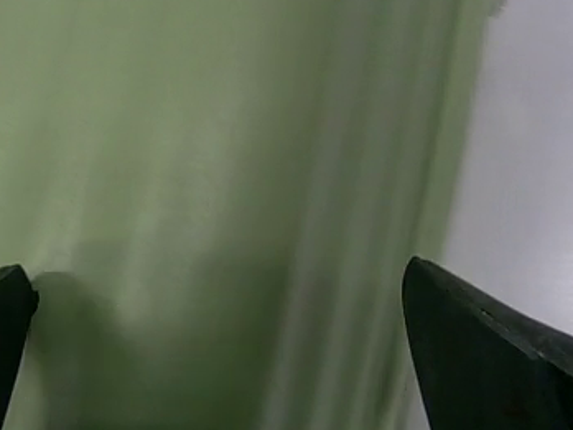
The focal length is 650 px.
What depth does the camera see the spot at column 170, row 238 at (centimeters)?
I'd estimate 13.8 cm.
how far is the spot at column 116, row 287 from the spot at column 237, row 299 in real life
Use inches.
About 1.1 in apart.
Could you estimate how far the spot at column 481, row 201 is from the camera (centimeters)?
It's 34.9 cm away.
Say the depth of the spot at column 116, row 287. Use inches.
Looks like 5.5 in.
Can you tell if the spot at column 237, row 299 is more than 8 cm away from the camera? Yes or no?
Yes
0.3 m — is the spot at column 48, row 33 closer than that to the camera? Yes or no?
Yes
